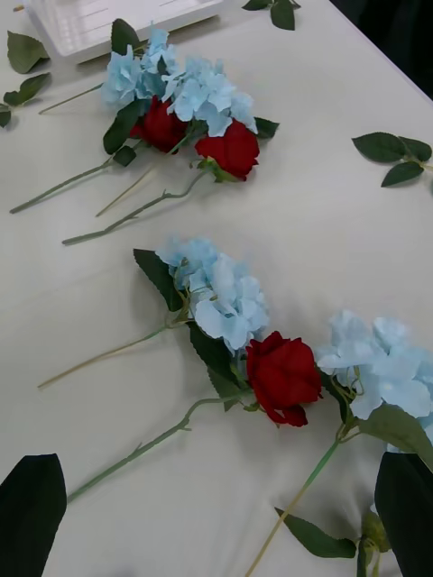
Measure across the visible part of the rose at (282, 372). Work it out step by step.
Physical size ≈ 9.3 cm
Edges: (269, 335), (301, 426)
Size in the image = √((301 − 269)² + (426 − 335)²) = 96 px
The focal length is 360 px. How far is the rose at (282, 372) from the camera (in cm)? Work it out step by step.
Depth = focal length × physical size ÷ size in the image = 360 × 9.3 ÷ 96 = 34.9 cm
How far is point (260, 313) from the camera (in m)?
0.38
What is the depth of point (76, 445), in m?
0.39
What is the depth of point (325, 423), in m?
0.36
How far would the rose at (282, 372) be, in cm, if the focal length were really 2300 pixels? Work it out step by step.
Depth = focal length × physical size ÷ size in the image = 2300 × 9.3 ÷ 96 = 222.8 cm
